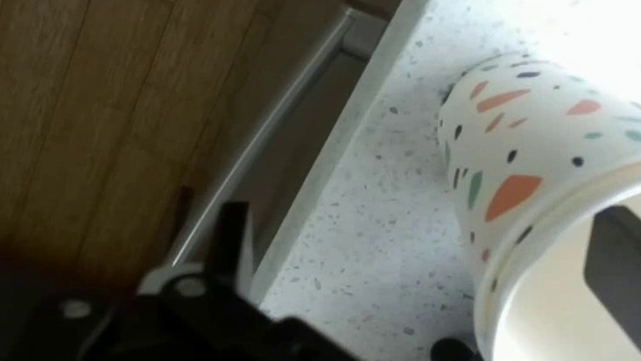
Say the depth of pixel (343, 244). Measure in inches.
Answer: 11.4
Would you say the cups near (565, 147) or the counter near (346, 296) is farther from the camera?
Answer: counter
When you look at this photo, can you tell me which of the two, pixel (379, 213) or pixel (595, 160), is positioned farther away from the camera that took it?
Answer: pixel (379, 213)
